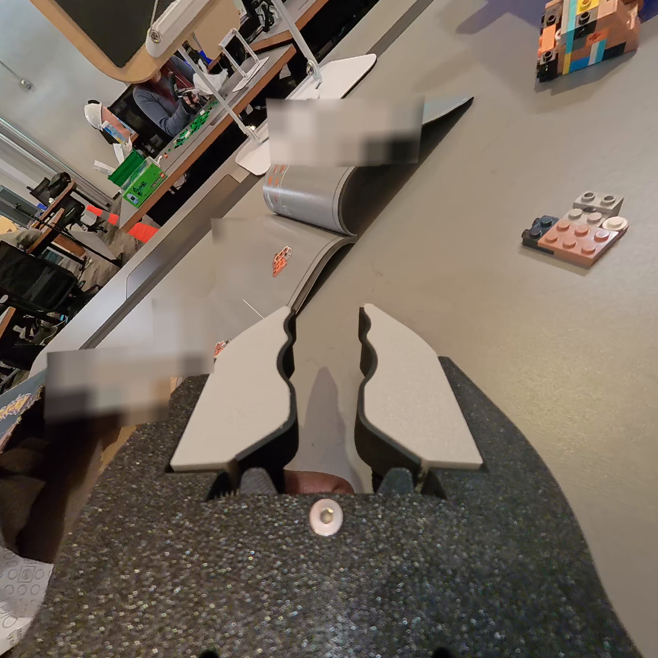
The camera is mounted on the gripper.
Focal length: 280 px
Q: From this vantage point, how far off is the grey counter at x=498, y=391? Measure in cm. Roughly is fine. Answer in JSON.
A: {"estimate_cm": 13}
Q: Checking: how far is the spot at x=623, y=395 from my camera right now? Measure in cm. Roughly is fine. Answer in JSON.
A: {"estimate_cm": 10}
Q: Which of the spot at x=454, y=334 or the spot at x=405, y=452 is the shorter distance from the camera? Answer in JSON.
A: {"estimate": "spot at x=405, y=452"}
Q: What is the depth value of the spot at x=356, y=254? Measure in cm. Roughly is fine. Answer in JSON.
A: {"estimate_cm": 22}
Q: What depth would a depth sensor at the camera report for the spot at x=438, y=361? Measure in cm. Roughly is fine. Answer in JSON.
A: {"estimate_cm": 9}
